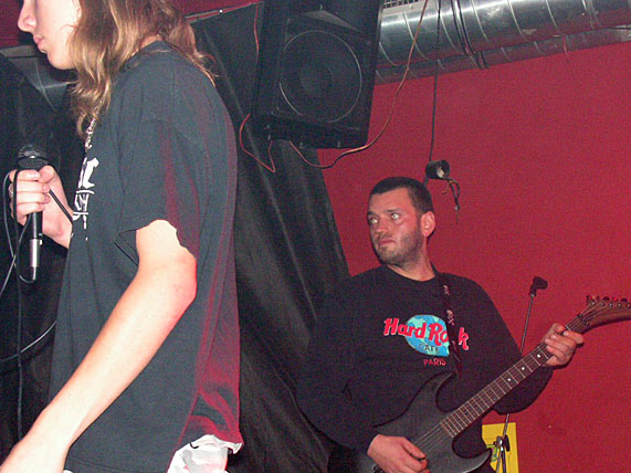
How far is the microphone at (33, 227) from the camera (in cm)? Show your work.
Edge pixels: (34, 143), (24, 282)
Actual size across the view: about 23.2 cm
Size in pixels = sqrt((34 - 24)^2 + (282 - 143)^2) = 139 px
Focal length: about 1220 px
Depth = focal length * actual size / size in pixels = 1220 * 23.2 / 139 = 203.6 cm
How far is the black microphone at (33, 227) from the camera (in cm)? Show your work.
Edge pixels: (33, 142), (33, 284)
Actual size across the view: about 23.6 cm
Size in pixels = 284 - 142 = 142 px
Depth = focal length * actual size / size in pixels = 1220 * 23.6 / 142 = 202.8 cm
